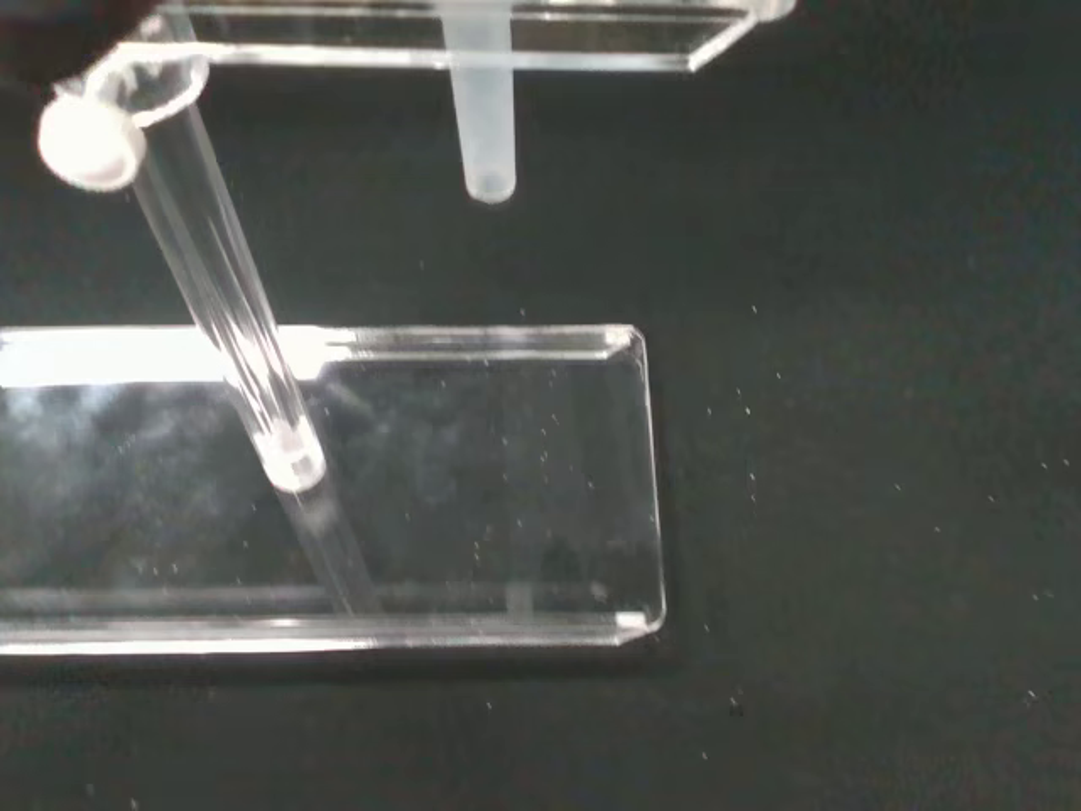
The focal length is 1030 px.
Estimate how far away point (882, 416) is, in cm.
30.3
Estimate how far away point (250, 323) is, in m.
0.228
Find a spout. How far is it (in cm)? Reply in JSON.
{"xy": [485, 119], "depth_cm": 18.7}
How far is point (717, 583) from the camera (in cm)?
27.5
